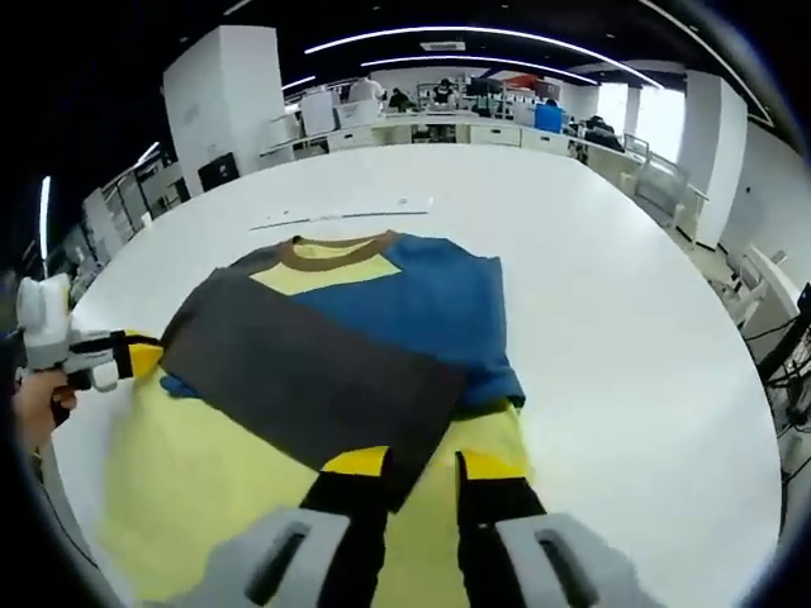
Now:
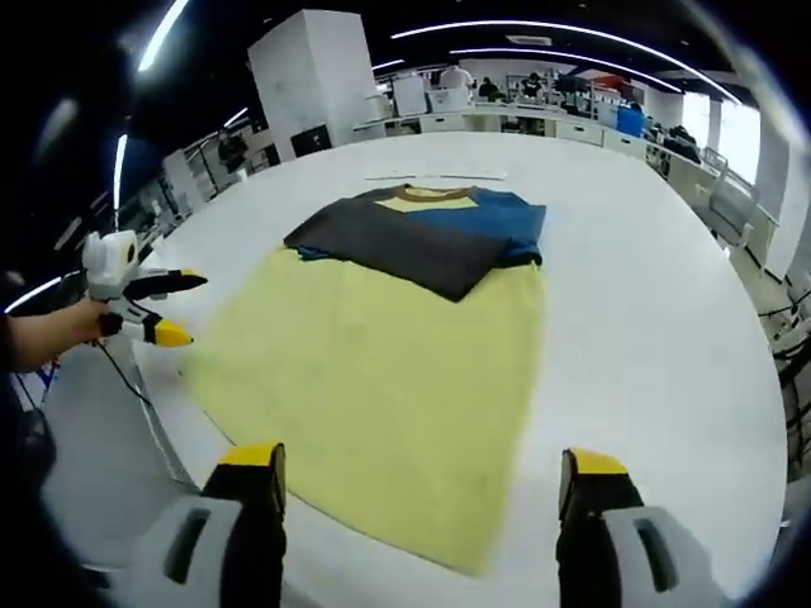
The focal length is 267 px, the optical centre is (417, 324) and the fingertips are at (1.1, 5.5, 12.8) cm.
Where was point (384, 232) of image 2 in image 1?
[256, 349]
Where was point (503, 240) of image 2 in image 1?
[459, 362]
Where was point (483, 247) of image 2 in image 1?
[428, 382]
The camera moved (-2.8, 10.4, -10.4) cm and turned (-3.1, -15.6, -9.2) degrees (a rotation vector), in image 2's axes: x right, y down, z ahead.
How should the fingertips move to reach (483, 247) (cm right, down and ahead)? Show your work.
Match in image 1: (428, 382)
Lens distortion: small
With the camera's turn undone = (428, 382) rotated by (3.1, 15.6, 9.2) degrees = (494, 376)
Shift in y = 376 − 247 = 129 px
Pixels from centre = 376 − 324 = 52 px
Depth = (focal length × move down − pixels from centre × move ahead) ÷ shift = (267 × 10.4 − 52 × (-10.4)) ÷ 129 = (2776.8 − (-540.8)) ÷ 129 = 3317.6 ÷ 129 = 25.7 cm
Right of the camera ≈ 6.7 cm
Down from the camera ≈ -7.8 cm
Offset = (right, down, depth) − fingertips = (6.7, -7.8, 25.7) − (1.1, 5.5, 12.8) = (5.6, -13.3, 12.9) cm
Between the fingers? no
